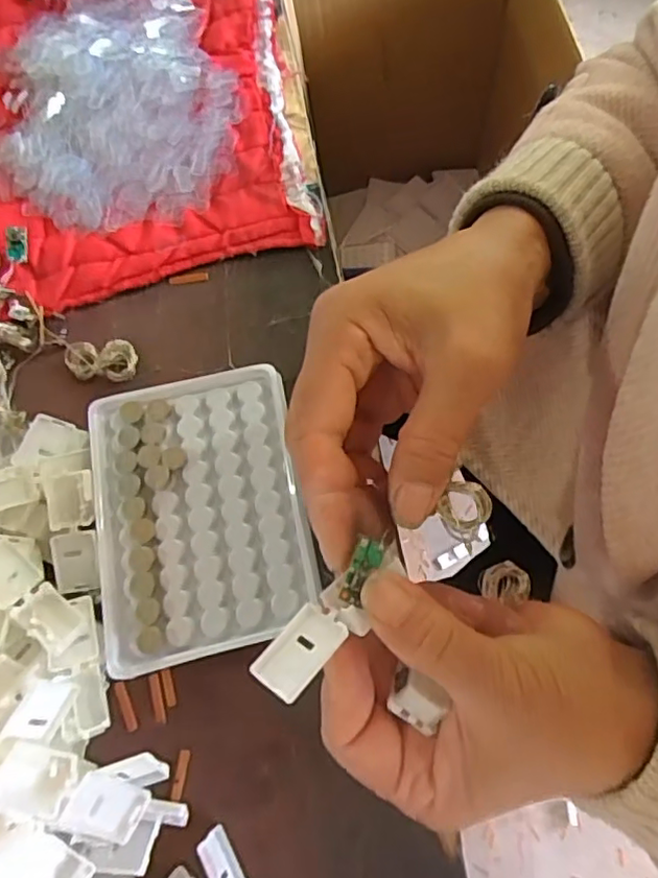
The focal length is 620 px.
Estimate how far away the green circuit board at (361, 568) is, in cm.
20.3
